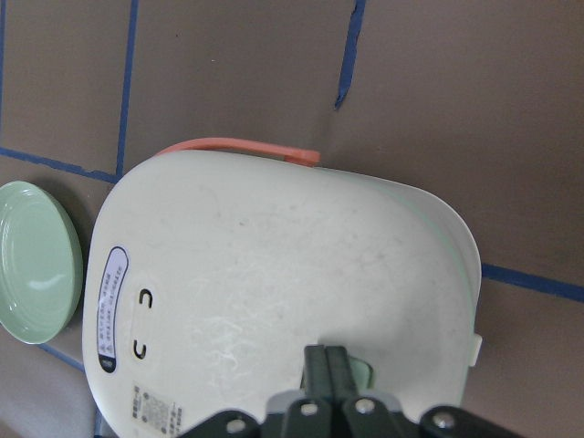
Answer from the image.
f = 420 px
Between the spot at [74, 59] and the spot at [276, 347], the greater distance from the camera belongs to the spot at [74, 59].
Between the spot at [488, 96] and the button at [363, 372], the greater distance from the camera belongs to the spot at [488, 96].
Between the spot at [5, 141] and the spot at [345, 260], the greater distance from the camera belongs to the spot at [5, 141].
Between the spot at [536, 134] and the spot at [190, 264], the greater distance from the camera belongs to the spot at [536, 134].
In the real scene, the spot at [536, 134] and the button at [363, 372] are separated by 21.6 centimeters, point to point.
